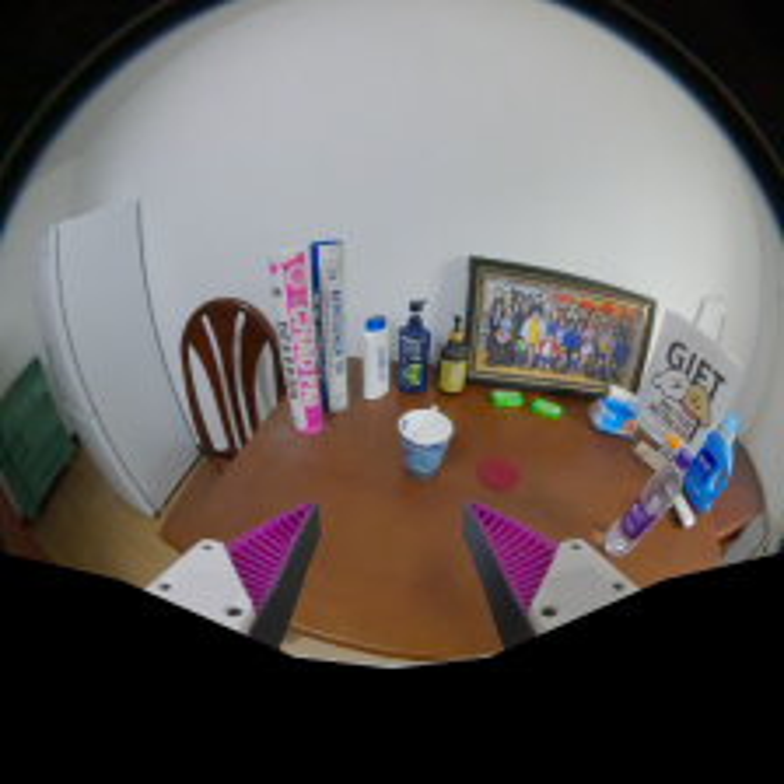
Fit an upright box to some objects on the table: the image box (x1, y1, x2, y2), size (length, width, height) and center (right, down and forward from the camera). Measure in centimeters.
blue white cup: [399, 406, 455, 480], [9.7, 9.2, 10.9], [6.3, 10.3, 55.1] cm

